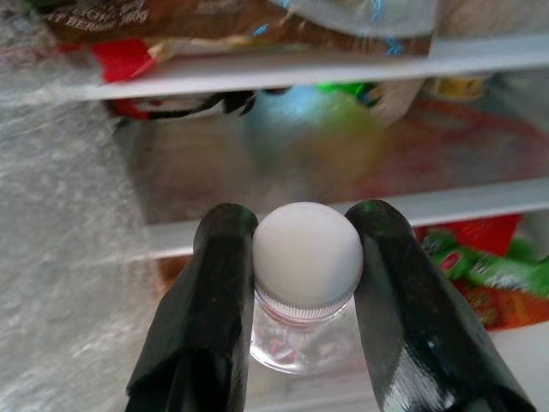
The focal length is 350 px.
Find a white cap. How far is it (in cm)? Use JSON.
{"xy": [307, 248], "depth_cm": 8.3}
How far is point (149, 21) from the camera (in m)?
0.180
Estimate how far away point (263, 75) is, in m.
0.199
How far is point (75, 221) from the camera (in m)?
0.177
